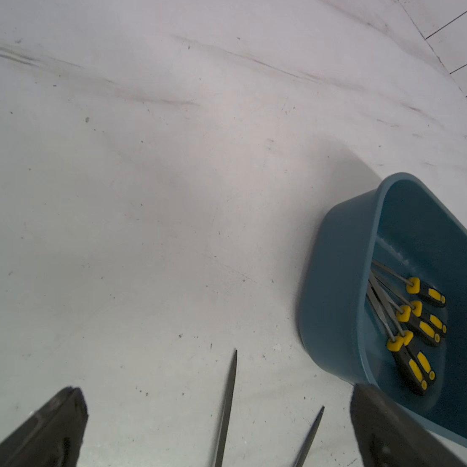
Operator: How far off is the teal storage box at pixel 393,225 from the hand's fingertips?
1) 26.5 centimeters 2) 54.3 centimeters
Robot: 1) 26.5 centimeters
